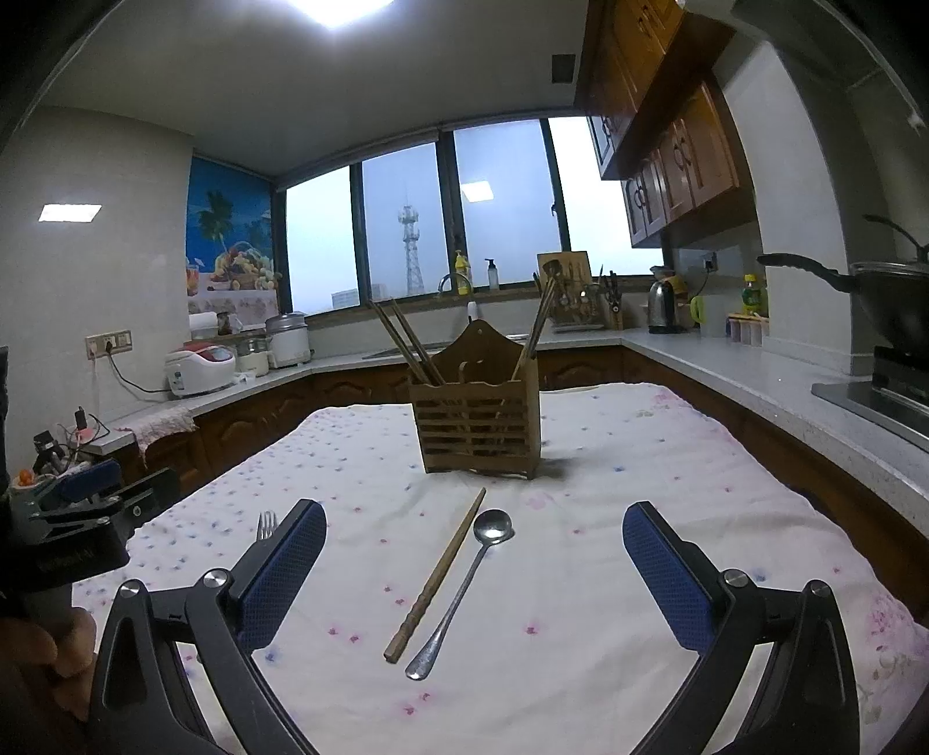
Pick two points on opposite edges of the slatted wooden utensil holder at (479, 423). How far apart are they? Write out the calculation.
Physical size ≈ 18.9 cm
Edge pixels: (471, 323), (477, 470)
Size in the image = √((477 − 471)² + (470 − 323)²) = 147 px
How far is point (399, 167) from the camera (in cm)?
200.8
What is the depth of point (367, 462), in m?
0.507
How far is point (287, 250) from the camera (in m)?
2.244
